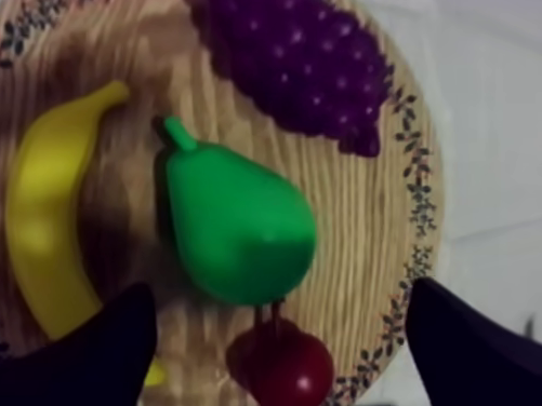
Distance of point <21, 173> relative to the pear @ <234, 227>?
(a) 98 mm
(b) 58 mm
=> a
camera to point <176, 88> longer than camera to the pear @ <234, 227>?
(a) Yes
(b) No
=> a
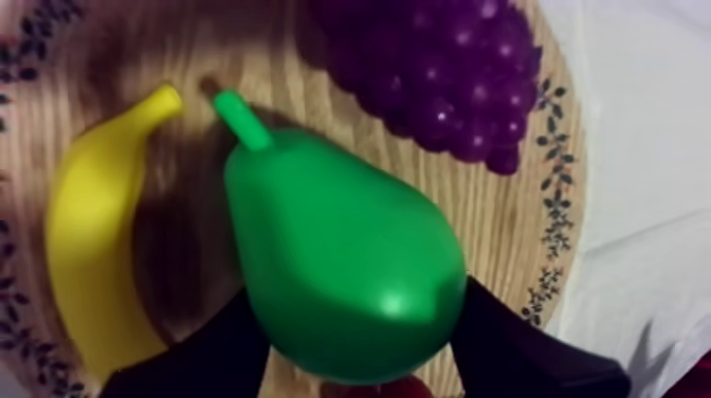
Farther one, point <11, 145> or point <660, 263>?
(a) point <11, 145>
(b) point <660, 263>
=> b
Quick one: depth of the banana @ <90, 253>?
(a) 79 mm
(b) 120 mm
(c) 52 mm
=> b
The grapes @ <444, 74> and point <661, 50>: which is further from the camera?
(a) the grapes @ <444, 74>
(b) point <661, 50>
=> b
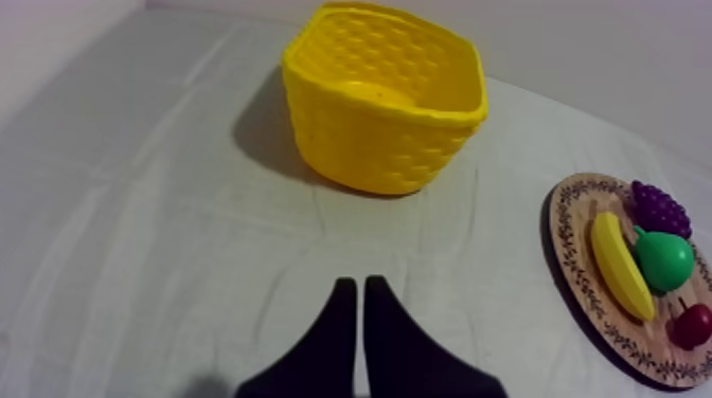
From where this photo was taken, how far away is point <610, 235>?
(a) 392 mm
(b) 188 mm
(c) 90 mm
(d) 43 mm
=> a
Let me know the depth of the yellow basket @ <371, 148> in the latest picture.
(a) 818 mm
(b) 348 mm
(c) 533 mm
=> b
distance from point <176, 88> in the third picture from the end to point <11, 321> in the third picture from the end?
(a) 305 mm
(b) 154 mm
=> b
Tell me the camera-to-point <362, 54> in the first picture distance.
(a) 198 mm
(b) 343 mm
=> a
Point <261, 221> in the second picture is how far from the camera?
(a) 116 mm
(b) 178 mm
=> a
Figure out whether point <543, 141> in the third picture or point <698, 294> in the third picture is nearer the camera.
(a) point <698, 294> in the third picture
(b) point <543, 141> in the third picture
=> a
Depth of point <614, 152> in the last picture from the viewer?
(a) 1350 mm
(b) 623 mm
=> b
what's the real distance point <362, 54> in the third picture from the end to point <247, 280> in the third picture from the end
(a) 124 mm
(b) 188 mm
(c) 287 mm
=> a
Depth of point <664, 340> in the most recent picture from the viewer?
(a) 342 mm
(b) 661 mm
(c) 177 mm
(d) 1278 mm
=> a
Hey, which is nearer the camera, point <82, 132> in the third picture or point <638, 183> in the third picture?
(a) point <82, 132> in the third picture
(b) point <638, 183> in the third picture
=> a
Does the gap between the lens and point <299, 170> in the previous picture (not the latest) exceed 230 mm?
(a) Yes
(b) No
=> b
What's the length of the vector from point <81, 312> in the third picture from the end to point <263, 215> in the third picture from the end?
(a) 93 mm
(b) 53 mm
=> a
